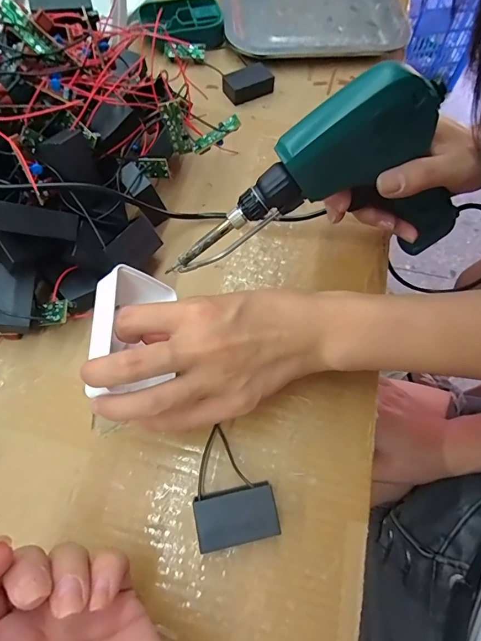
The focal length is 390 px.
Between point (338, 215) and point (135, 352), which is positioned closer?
point (135, 352)

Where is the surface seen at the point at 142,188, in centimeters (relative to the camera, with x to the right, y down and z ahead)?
(-7.5, -10.2, 29.9)

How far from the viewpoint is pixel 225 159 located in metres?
0.374

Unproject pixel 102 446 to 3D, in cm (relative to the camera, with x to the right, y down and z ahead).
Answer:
(-9.2, 8.4, 26.0)

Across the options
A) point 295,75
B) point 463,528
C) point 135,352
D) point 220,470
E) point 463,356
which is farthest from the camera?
point 295,75

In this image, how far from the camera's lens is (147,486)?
0.248 meters

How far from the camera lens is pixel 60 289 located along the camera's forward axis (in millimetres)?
286

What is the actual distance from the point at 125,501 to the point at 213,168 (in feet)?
0.951

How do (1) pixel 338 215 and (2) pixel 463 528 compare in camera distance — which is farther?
(2) pixel 463 528

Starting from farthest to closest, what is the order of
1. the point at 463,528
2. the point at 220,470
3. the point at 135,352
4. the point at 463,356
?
1. the point at 463,528
2. the point at 220,470
3. the point at 463,356
4. the point at 135,352

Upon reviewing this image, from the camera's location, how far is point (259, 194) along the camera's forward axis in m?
0.236

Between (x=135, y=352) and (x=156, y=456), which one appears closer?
(x=135, y=352)

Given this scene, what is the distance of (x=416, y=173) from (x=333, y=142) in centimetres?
5.8

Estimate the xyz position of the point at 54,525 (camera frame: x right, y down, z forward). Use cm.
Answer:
(-11.4, 12.5, 23.7)

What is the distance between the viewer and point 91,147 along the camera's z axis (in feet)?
0.971

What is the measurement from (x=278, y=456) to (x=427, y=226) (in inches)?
8.29

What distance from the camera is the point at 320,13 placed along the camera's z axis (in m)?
0.476

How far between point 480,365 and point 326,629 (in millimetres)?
173

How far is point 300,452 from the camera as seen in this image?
25.9 cm

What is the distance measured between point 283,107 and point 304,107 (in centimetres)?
2.5

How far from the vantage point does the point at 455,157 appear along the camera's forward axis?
24.2cm

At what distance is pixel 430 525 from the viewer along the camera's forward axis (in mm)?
348

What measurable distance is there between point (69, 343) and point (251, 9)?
47.0 cm
